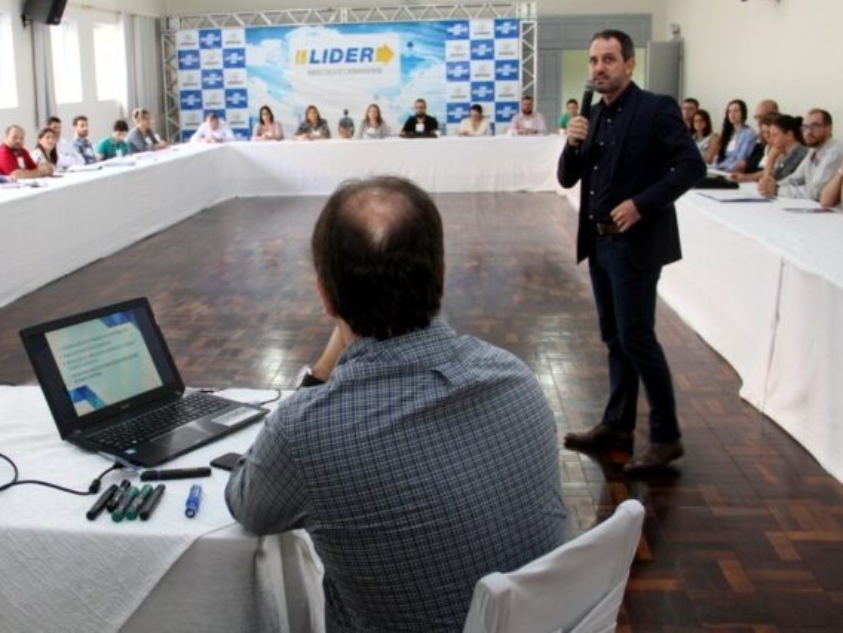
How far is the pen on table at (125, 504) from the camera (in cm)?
158.1
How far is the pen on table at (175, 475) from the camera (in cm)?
170.3
